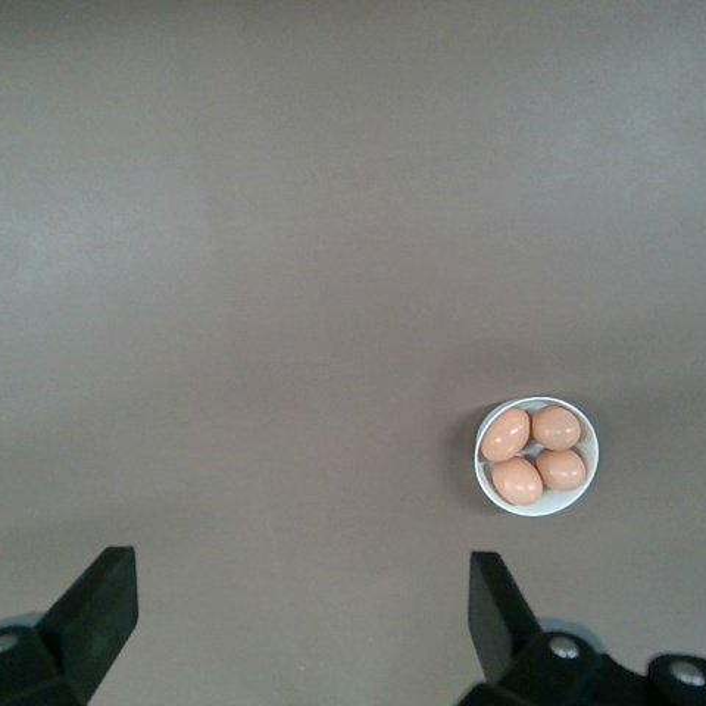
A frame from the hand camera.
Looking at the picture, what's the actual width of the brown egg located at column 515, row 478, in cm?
4.2 cm
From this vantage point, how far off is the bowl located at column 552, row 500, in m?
0.556 m
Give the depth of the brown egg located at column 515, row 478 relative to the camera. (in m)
0.539 m
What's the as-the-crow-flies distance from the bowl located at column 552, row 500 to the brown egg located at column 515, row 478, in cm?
5.1 cm
